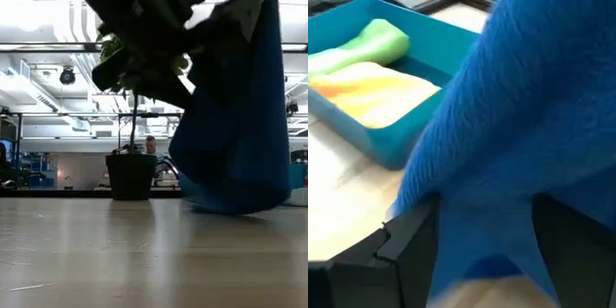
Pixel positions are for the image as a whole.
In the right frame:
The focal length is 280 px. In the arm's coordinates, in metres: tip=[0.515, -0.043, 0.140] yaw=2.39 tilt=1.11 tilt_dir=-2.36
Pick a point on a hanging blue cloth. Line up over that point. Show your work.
Hanging blue cloth: at (596, 112)
Going straight down, the gripper lands at: (487, 205)
Gap right in the image ~ 0.023 m
Gap up in the image ~ -0.003 m
Image right, in the arm's axes = (cos(yaw), sin(yaw)) = (cos(2.39), sin(2.39)) = (-0.731, 0.683)
Image up, in the arm's axes = (-sin(yaw), cos(yaw)) = (-0.683, -0.731)
Move = gap right * image right + gap up * image up = 0.023 * (-0.731, 0.683) + (-0.003) * (-0.683, -0.731) = (-0.015, 0.018) m
Target = tip + move = (0.515, -0.043) + (-0.015, 0.018) = (0.500, -0.025) m
Distance to move = sqrt((-0.015)**2 + 0.018**2) = 0.023 m
Already lined up (within 0.02 m)? 0.023 >= 0.02, so no
